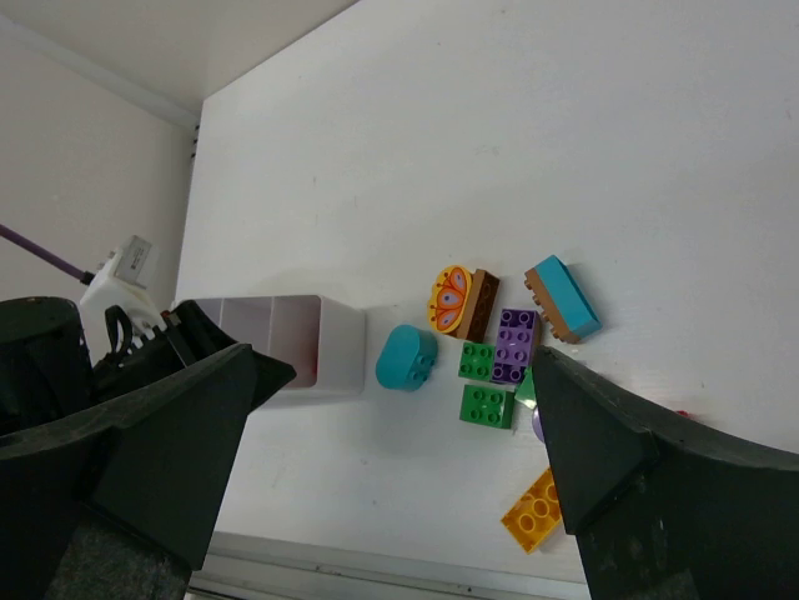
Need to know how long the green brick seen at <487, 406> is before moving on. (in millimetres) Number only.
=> 44
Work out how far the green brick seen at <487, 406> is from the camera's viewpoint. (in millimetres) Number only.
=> 410
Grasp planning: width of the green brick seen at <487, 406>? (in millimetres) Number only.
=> 31
